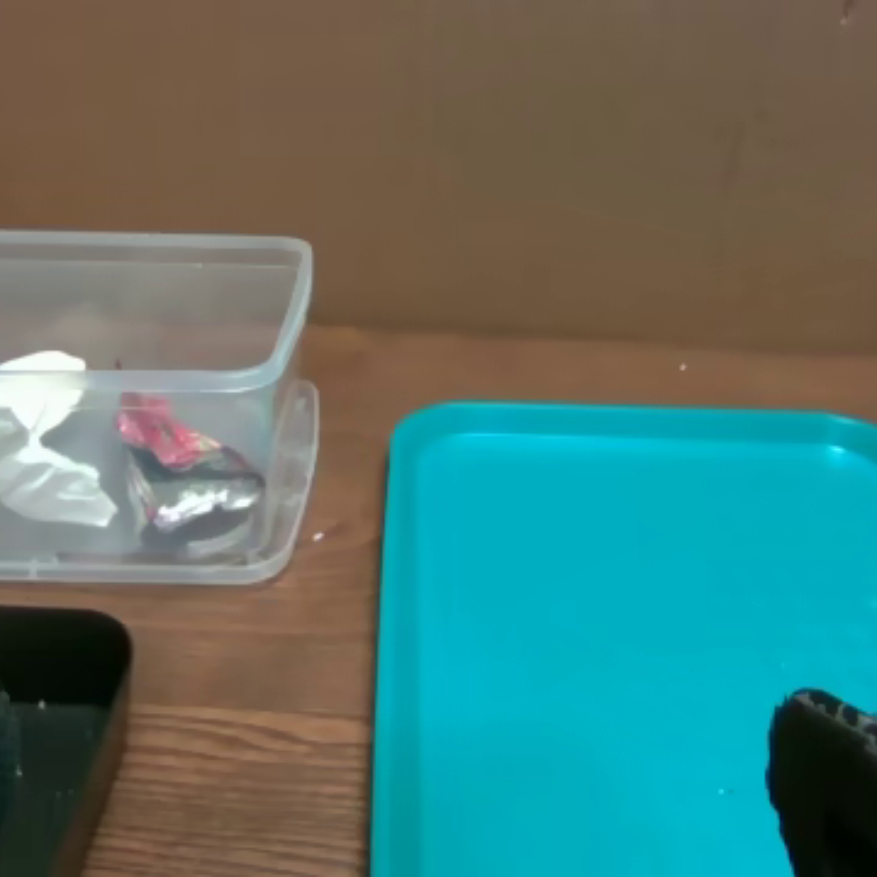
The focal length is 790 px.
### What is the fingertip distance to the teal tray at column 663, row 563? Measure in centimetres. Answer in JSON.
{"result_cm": 31.2}

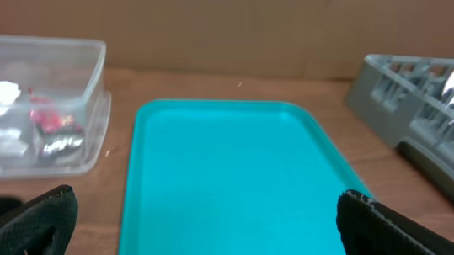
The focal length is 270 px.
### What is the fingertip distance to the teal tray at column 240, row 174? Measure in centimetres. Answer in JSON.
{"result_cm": 28.7}

